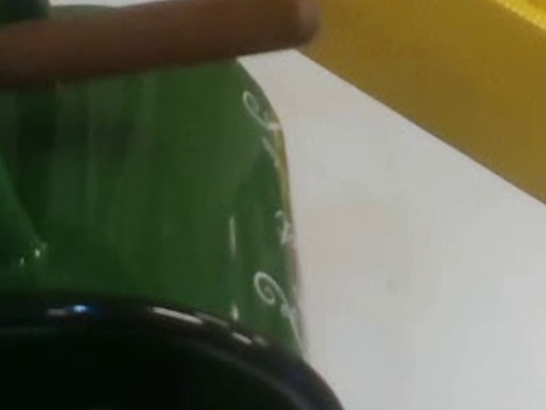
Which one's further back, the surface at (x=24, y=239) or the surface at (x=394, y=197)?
surface at (x=394, y=197)
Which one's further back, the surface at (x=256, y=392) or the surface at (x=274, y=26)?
surface at (x=256, y=392)
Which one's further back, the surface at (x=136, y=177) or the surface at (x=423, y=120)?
surface at (x=423, y=120)
